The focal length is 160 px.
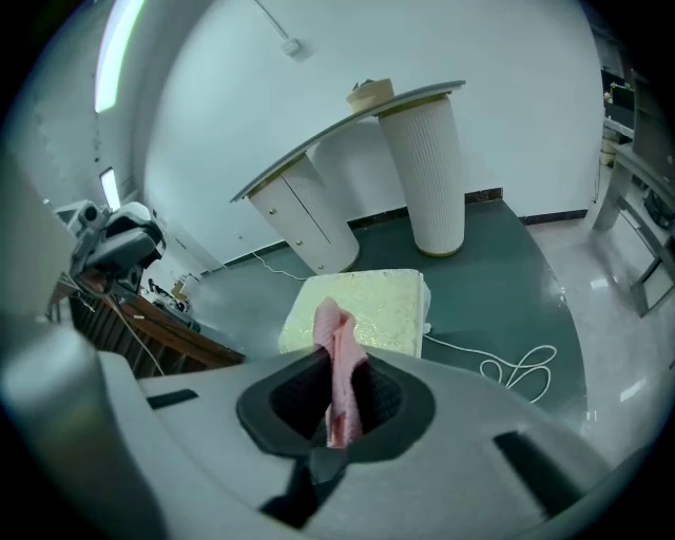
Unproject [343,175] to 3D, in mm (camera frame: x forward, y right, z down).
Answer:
(1050, 31, -637)

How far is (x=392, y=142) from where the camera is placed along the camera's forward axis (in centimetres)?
50.2

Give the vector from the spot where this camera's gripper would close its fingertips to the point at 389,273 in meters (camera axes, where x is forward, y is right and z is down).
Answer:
(0.267, 0.130, -0.030)

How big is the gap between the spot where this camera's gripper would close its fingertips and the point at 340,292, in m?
0.303

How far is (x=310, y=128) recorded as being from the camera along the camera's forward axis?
833 millimetres

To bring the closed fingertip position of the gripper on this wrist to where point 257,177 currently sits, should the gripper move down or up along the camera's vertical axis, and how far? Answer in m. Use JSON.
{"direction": "up", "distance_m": 0.409}

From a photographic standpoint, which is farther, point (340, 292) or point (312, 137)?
point (312, 137)

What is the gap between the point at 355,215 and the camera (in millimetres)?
1290

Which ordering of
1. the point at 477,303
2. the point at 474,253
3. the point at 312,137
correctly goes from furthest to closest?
the point at 474,253 > the point at 477,303 > the point at 312,137

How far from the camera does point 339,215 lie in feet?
3.115

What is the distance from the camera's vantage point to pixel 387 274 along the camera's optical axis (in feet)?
1.223

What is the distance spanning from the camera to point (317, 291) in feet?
1.482

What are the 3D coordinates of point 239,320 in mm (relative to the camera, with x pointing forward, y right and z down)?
(1364, -974, 551)

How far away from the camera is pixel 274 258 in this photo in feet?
5.922

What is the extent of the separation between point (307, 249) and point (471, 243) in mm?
965

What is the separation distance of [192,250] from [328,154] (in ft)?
11.752

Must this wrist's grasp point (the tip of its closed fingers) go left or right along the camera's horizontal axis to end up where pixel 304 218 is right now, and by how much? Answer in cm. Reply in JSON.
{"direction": "left", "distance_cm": 17.2}

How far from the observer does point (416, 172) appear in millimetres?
533

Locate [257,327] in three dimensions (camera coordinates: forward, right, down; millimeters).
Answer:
(1171, -668, 523)

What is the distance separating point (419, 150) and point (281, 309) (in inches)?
50.32

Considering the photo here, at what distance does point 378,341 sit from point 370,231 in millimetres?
1087

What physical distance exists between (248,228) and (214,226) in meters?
0.669

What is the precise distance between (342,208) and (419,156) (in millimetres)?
841

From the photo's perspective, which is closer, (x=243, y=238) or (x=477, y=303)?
(x=477, y=303)

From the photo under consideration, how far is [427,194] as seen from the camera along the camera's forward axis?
581 millimetres

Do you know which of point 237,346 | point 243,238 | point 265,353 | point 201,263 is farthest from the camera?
point 201,263

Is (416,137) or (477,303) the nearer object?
(416,137)
